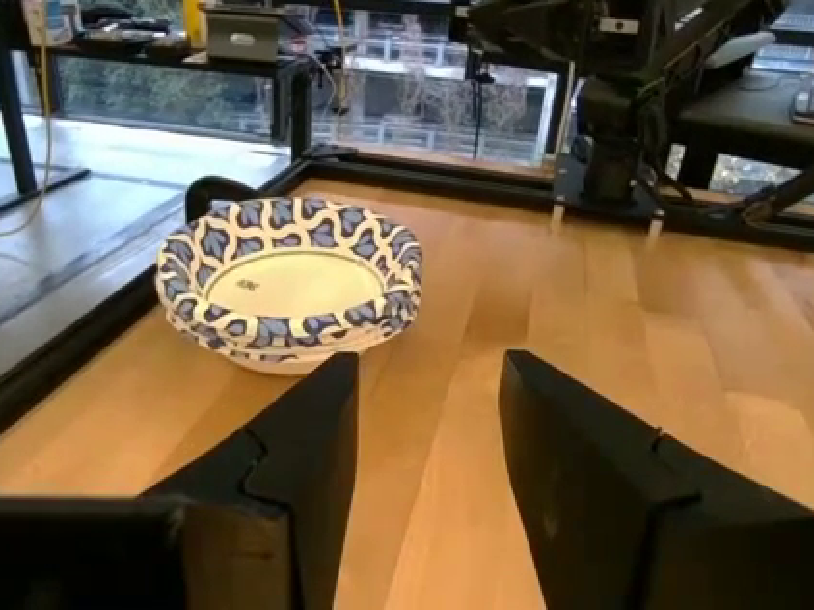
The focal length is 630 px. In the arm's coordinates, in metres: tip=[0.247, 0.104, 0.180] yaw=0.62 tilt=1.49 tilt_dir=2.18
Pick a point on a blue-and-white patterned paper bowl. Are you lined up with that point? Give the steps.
Blue-and-white patterned paper bowl: pixel (288, 271)
Where the gripper would land if lowered straight down: below the image
Gap right in the image ≈ -0.070 m
Gap up in the image ≈ 0.366 m
Image right, in the arm's axes = (cos(yaw), sin(yaw)) = (cos(0.62), sin(0.62)) = (0.814, 0.581)
Image up, in the arm's axes = (-sin(yaw), cos(yaw)) = (-0.581, 0.814)
Move = gap right × image right + gap up × image up = -0.070 × (0.814, 0.581) + 0.366 × (-0.581, 0.814) = (-0.270, 0.257) m
Target = tip + move = (0.247, 0.104) + (-0.270, 0.257) = (-0.023, 0.361) m
Length of the move = √((-0.270)² + 0.257²) = 0.373 m
Lined up (within 0.02 m)? 0.373 ≥ 0.02, so no
